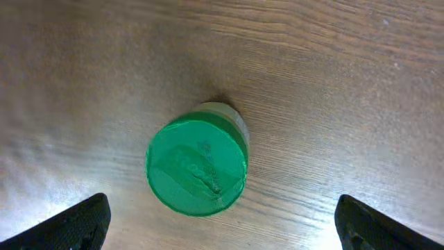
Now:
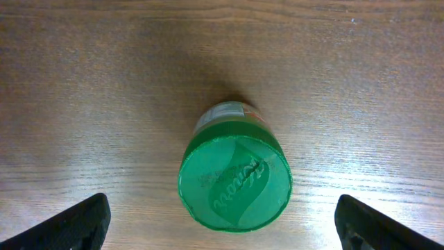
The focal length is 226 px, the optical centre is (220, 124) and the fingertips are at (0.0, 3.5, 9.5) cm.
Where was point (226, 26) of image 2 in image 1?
[279, 49]
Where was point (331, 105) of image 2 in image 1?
[361, 139]
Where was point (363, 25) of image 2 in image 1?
[405, 70]
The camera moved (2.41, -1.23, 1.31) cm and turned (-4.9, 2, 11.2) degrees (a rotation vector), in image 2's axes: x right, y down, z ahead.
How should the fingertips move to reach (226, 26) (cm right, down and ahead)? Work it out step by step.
In image 1: (279, 49)
Lens distortion: small
With the camera's turn undone = (279, 49) rotated by (4.9, -2, -11.2) degrees = (255, 18)
Shift in x = 255 - 226 = 29 px
Pixels from centre = 255 - 220 = 35 px
Depth = (focal length * move right - pixels from centre * move ahead) / shift = (226 * 2.41 - 35 * 1.31) / 29 = (544.66 - 45.85) / 29 = 498.81 / 29 = 17.2 cm
Right of the camera = (x - centre x) * depth / focal length = (226 - 220) * 17.2 / 226 = 0.5 cm
Down from the camera = (y - centre y) * depth / focal length = (26 - 124) * 17.2 / 226 = -7.5 cm
From the fingertips = (right, down, depth) - fingertips = (0.5, -7.5, 17.2) - (0.0, 3.5, 9.5) = (0.5, -11.0, 7.7) cm
Would closing now pinch that exact spot? no
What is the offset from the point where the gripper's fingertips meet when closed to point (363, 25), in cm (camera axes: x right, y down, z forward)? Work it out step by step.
In image 1: (405, 70)
Lens distortion: small
With the camera's turn undone = (405, 70) rotated by (4.9, -2, -11.2) degrees = (382, 16)
Shift in x = 382 - 363 = 19 px
Pixels from centre = 382 - 220 = 162 px
Depth = (focal length * move right - pixels from centre * move ahead) / shift = (226 * 2.41 - 162 * 1.31) / 19 = (544.66 - 212.22) / 19 = 332.44 / 19 = 17.5 cm
Right of the camera ≈ 11.2 cm
Down from the camera ≈ -7.8 cm
From the fingertips = (right, down, depth) - fingertips = (11.2, -7.8, 17.5) - (0.0, 3.5, 9.5) = (11.2, -11.3, 8.0) cm
Would closing now pinch that exact spot? no
